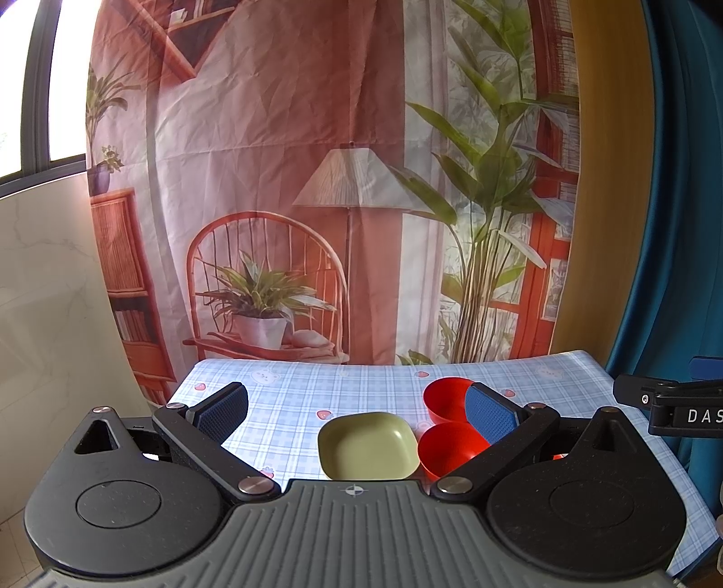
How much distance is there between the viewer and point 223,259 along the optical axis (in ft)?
2.51

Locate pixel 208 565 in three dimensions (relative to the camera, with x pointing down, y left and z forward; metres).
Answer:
(0.039, 0.022, 0.036)

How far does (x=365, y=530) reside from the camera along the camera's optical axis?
4.8 cm

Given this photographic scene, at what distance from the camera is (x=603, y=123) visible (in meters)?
0.55

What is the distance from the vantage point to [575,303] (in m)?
0.72

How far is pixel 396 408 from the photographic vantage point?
0.60m

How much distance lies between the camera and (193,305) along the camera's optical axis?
2.743ft

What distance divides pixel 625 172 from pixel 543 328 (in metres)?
0.46

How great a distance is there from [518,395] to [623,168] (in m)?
0.61

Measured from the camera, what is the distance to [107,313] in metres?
0.89

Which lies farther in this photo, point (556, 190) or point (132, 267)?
point (132, 267)

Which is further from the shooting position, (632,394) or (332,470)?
(332,470)

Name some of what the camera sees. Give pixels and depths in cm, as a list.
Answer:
- pale green square plate [367, 445]: 51.7 cm
- checked tablecloth [315, 389]: 66.0 cm

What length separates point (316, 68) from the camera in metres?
0.57

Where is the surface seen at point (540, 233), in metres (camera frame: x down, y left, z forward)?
(-0.159, -0.411, 0.661)

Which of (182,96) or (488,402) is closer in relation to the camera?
(488,402)

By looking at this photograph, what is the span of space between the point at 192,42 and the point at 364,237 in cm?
64.3

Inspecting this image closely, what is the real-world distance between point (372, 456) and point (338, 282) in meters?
0.40
